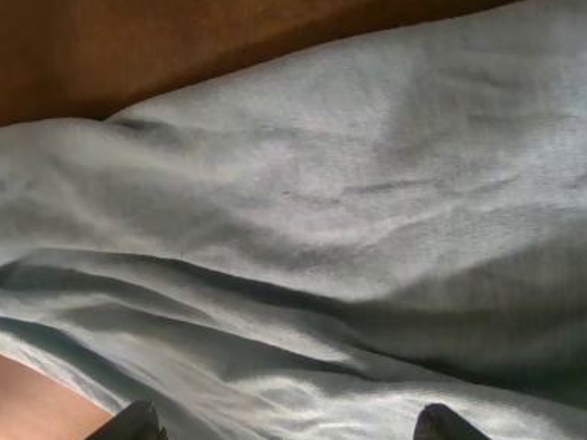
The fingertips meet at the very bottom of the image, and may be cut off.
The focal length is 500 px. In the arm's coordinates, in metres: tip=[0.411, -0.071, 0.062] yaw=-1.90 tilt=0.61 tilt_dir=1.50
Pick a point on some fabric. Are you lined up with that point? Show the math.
Fabric: pixel (448, 213)
Where the gripper would land if lowered straight down: (426, 255)
Error right in the picture ≈ 0.004 m
Error up in the picture ≈ 0.015 m
Picture right, in the arm's axes = (cos(yaw), sin(yaw)) = (cos(-1.90), sin(-1.90)) = (-0.323, -0.946)
Picture up, in the arm's axes = (-sin(yaw), cos(yaw)) = (0.946, -0.323)
Move = error right × picture right + error up × picture up = 0.004 × (-0.323, -0.946) + 0.015 × (0.946, -0.323) = (0.013, -0.009) m
Target = tip + move = (0.411, -0.071) + (0.013, -0.009) = (0.424, -0.080) m
Length of the move = √(0.013² + (-0.009)²) = 0.016 m
Lined up (within 0.02 m)? 0.016 < 0.02, so yes
